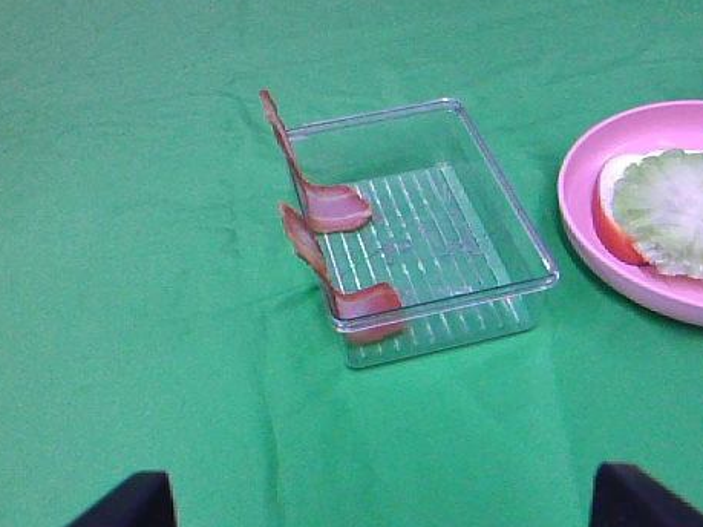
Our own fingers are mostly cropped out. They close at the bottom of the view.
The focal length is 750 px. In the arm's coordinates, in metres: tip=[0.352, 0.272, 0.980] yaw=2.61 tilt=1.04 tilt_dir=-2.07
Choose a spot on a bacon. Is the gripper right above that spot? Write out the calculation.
Bacon: at (336, 209)
Where the gripper would land: below the picture
Error right in the picture ≈ -0.035 m
Error up in the picture ≈ 0.350 m
Picture right, in the arm's axes = (cos(yaw), sin(yaw)) = (cos(2.61), sin(2.61)) = (-0.862, 0.507)
Picture up, in the arm's axes = (-sin(yaw), cos(yaw)) = (-0.507, -0.862)
Move = error right × picture right + error up × picture up = -0.035 × (-0.862, 0.507) + 0.350 × (-0.507, -0.862) = (-0.147, -0.319) m
Goal = tip + move = (0.352, 0.272) + (-0.147, -0.319) = (0.205, -0.047) m
Distance to move = √((-0.147)² + (-0.319)²) = 0.351 m
Lined up (within 0.02 m)? 0.351 ≥ 0.02, so no
